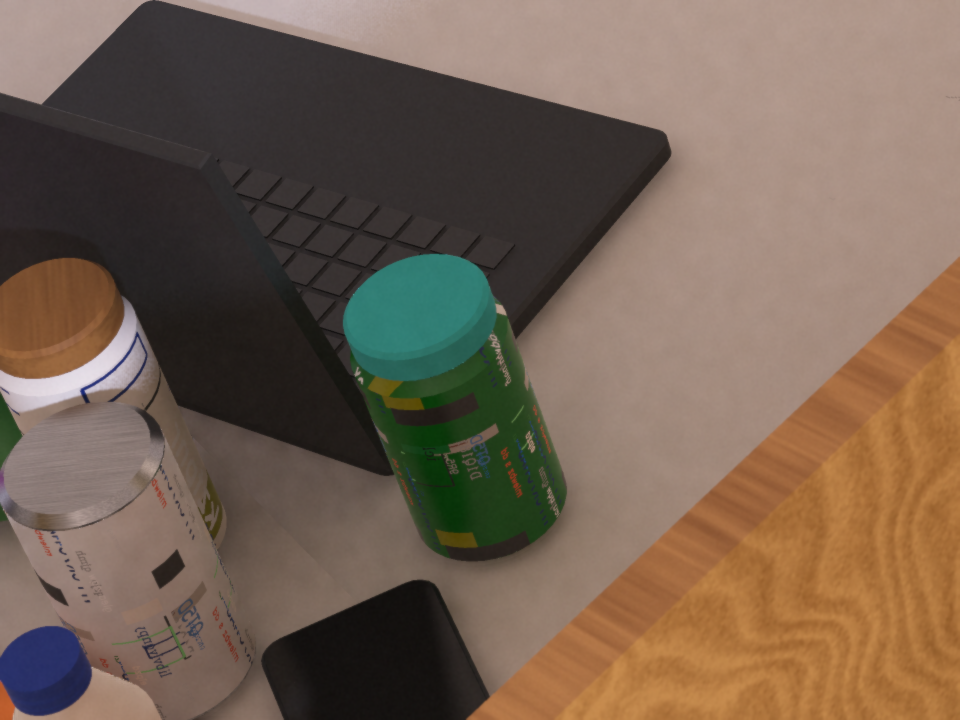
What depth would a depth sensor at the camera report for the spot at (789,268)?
Close to 5.0 feet.
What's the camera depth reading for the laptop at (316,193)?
Its depth is about 5.3 feet.
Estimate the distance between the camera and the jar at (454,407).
The depth is 4.5 feet.
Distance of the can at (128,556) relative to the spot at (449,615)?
It's about 0.4 feet.
